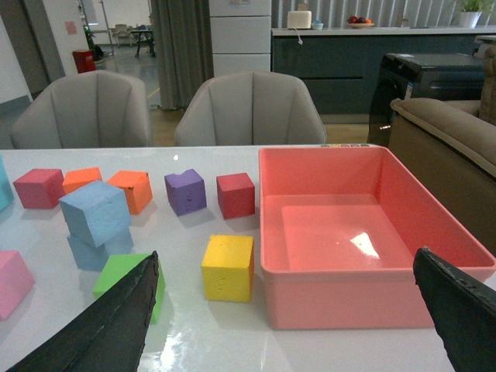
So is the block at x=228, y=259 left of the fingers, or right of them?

left

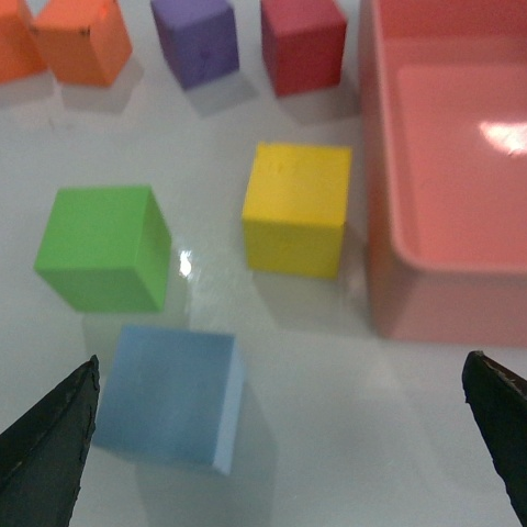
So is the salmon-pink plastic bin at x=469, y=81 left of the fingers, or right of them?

right

